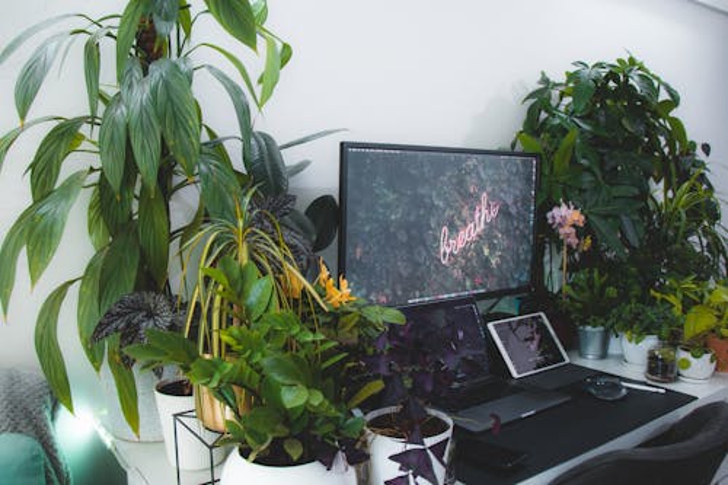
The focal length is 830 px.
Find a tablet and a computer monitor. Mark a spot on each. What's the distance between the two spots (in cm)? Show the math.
Tablet: pixel (527, 344), depth ≈ 217.2 cm
Computer monitor: pixel (436, 222), depth ≈ 200.9 cm
Offset in the image plane ≈ 40.3 cm
Depth offset = 217.2 − 200.9 = 16.3 cm
Total distance = √(offset in the image plane² + depth offset²) = √(40.3² + 16.3²) = 43.5 cm
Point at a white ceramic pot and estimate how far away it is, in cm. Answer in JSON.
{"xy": [185, 436], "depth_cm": 154.4}
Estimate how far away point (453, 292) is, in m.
2.061
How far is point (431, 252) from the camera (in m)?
2.008
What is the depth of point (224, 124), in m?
1.914
